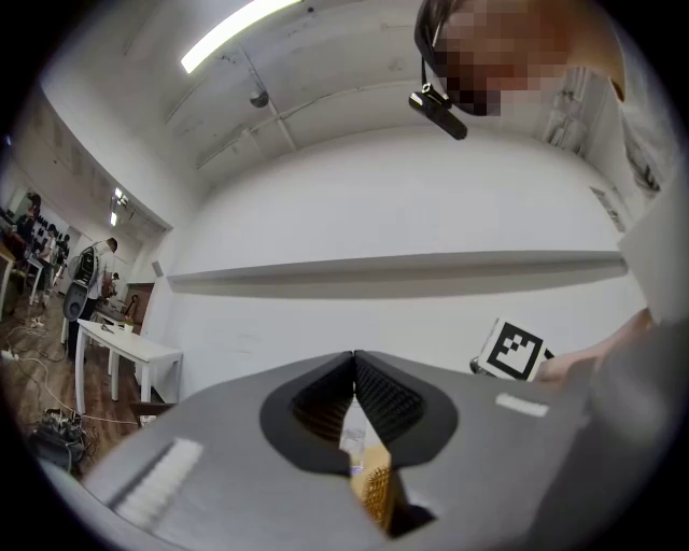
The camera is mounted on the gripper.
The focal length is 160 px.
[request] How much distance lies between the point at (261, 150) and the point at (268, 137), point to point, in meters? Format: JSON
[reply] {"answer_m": 0.209}
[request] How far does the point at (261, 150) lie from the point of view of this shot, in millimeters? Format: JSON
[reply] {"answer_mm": 1545}
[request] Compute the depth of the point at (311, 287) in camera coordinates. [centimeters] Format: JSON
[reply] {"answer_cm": 92.3}
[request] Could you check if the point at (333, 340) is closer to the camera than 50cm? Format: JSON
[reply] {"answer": false}
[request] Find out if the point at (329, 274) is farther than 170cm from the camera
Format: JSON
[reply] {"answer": false}
